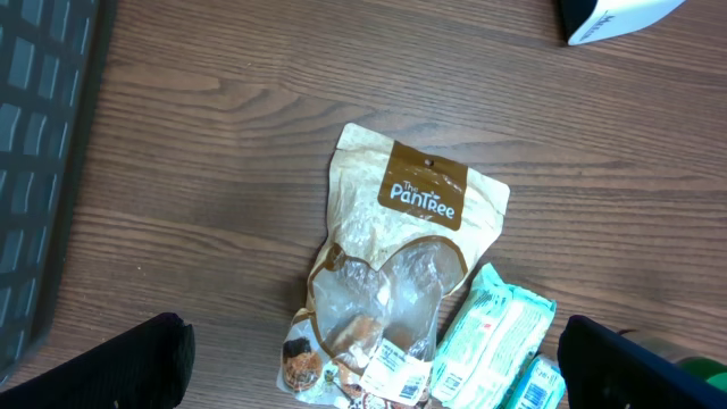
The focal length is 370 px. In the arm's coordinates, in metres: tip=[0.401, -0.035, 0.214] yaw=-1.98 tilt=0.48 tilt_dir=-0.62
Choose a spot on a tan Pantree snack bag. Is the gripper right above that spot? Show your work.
Tan Pantree snack bag: pixel (417, 208)
Where the gripper would land: (337, 251)
Error right in the image ≈ 0.061 m
Error up in the image ≈ 0.033 m
Image right, in the arm's axes = (cos(yaw), sin(yaw)) = (cos(-1.98), sin(-1.98)) = (-0.398, -0.917)
Image up, in the arm's axes = (-sin(yaw), cos(yaw)) = (0.917, -0.398)
Move = error right · image right + error up · image up = 0.061 · (-0.398, -0.917) + 0.033 · (0.917, -0.398) = (0.006, -0.069) m
New position = tip + move = (0.401, -0.035) + (0.006, -0.069) = (0.407, -0.104) m
Length of the move = √(0.006² + (-0.069)²) = 0.069 m
Lined up (within 0.02 m)? 0.069 ≥ 0.02, so no
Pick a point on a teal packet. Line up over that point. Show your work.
Teal packet: pixel (495, 333)
Where the gripper would land: (337, 251)
Error right in the image ≈ 0.130 m
Error up in the image ≈ -0.069 m
Image right, in the arm's axes = (cos(yaw), sin(yaw)) = (cos(-1.98), sin(-1.98)) = (-0.398, -0.917)
Image up, in the arm's axes = (-sin(yaw), cos(yaw)) = (0.917, -0.398)
Move = error right · image right + error up · image up = 0.130 · (-0.398, -0.917) + (-0.069) · (0.917, -0.398) = (-0.115, -0.092) m
New position = tip + move = (0.401, -0.035) + (-0.115, -0.092) = (0.286, -0.127) m
Length of the move = √((-0.115)² + (-0.092)²) = 0.147 m
Lined up before the move (within 0.02 m)? 0.147 ≥ 0.02, so no
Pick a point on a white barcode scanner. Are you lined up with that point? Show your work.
White barcode scanner: pixel (596, 18)
Where the gripper would land: (337, 251)
Error right in the image ≈ 0.201 m
Error up in the image ≈ 0.183 m
Image right, in the arm's axes = (cos(yaw), sin(yaw)) = (cos(-1.98), sin(-1.98)) = (-0.398, -0.917)
Image up, in the arm's axes = (-sin(yaw), cos(yaw)) = (0.917, -0.398)
Move = error right · image right + error up · image up = 0.201 · (-0.398, -0.917) + 0.183 · (0.917, -0.398) = (0.088, -0.257) m
New position = tip + move = (0.401, -0.035) + (0.088, -0.257) = (0.489, -0.292) m
Length of the move = √(0.088² + (-0.257)²) = 0.272 m
Lined up (within 0.02 m)? 0.272 ≥ 0.02, so no
